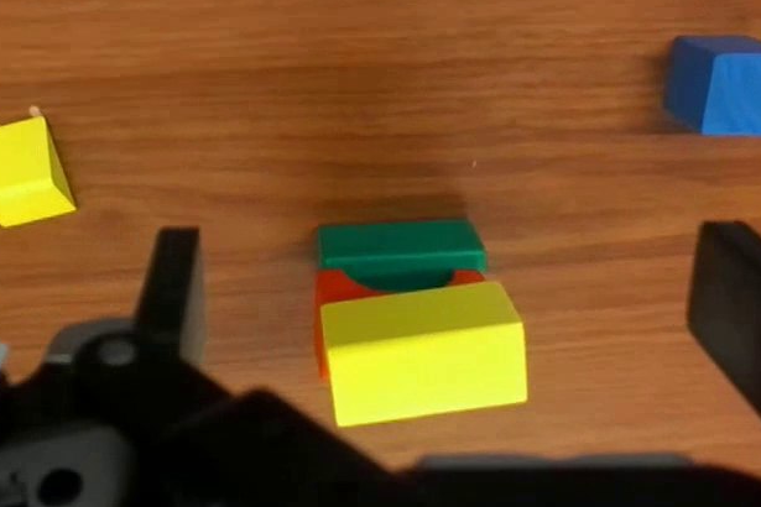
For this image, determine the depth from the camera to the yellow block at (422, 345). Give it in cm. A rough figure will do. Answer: 28
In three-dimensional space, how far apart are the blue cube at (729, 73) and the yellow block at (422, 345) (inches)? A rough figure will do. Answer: 6
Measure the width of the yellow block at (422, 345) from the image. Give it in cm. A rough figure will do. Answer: 4
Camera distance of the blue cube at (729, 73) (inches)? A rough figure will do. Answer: 12
